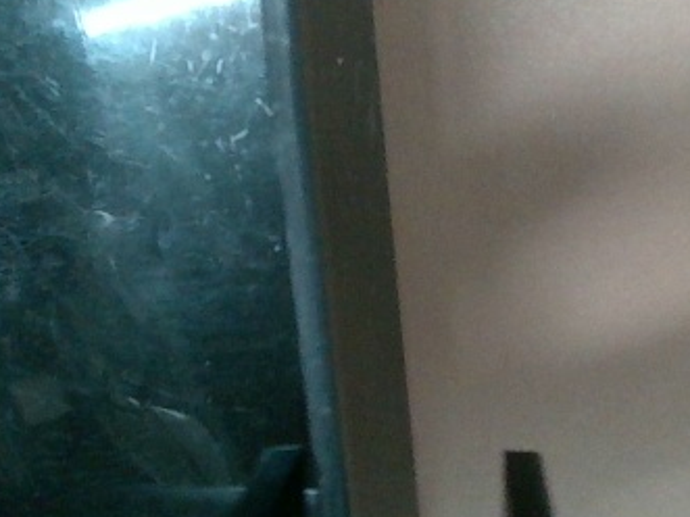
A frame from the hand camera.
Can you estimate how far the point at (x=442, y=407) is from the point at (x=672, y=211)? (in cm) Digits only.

7.6

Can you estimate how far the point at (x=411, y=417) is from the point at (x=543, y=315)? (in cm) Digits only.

4.3

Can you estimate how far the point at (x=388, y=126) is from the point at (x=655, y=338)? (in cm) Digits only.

8.5

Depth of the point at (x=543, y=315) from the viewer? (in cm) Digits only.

20.0

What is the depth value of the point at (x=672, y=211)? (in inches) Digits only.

7.3

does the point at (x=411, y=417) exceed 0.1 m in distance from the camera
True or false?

true

